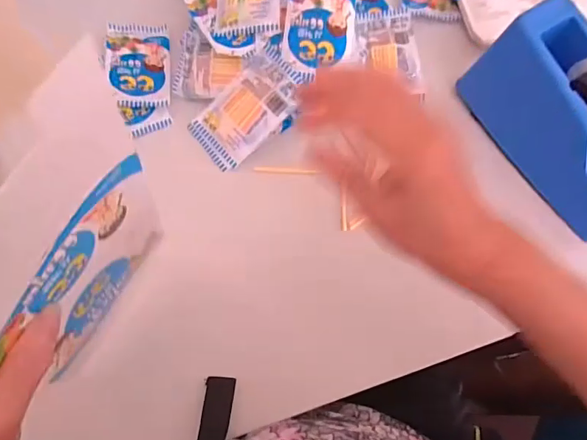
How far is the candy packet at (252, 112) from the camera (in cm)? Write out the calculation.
Edges: (291, 68), (208, 155)
Actual size ~ 11.6 cm
Size in the image = sqrt((291 - 208)**2 + (155 - 68)**2) = 120 px
Focal length ~ 450 px
Distance = focal length * actual size / size in the image = 450 * 11.6 / 120 = 43.5 cm
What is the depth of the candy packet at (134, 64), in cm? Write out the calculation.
Edges: (135, 24), (135, 105)
Actual size ~ 8.2 cm
Size in the image = 105 - 24 = 81 px
Distance = focal length * actual size / size in the image = 450 * 8.2 / 81 = 45.6 cm
